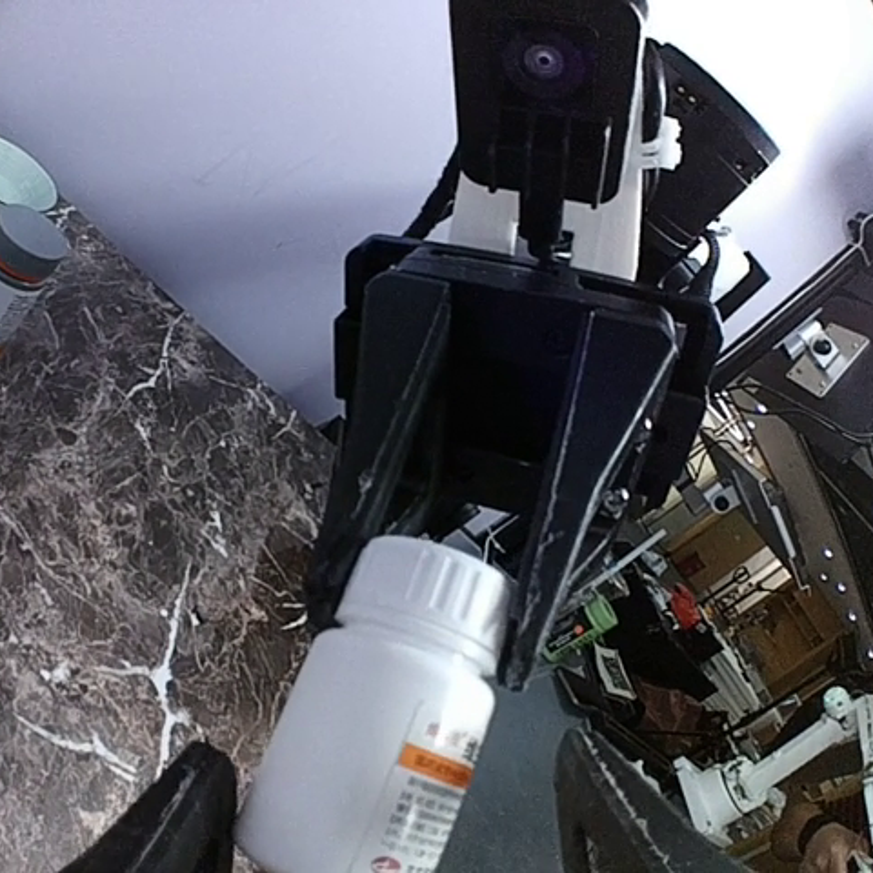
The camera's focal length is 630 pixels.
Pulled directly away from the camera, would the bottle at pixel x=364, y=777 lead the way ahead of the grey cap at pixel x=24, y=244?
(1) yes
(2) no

2

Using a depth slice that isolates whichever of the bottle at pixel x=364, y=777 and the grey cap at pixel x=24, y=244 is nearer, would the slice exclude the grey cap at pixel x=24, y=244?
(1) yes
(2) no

1

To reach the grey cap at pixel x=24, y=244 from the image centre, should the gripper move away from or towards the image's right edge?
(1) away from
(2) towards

1

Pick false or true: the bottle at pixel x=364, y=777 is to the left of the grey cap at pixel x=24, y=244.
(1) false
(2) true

1

